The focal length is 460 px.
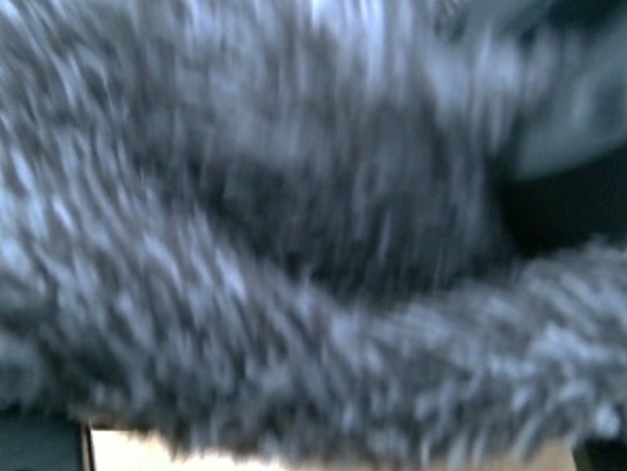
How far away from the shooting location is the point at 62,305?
62mm

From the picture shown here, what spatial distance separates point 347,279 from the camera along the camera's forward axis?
0.256 feet

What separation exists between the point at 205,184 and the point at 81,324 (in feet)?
0.094

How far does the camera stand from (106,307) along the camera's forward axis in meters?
0.063

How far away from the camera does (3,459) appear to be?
5.9 centimetres

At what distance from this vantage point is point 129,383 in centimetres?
6.6

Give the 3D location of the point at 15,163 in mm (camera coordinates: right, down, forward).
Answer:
(-44, -11, 63)

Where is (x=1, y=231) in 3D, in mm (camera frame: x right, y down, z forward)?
(-45, -1, 61)

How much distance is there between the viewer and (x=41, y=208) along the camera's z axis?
2.46 inches

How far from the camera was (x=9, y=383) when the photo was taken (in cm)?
6.3

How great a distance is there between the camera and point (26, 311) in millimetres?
61

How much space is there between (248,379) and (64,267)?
0.032 meters

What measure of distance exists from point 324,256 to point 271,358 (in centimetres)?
1.9

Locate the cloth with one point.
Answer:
(237, 252)

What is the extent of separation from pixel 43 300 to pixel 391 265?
5.4 cm
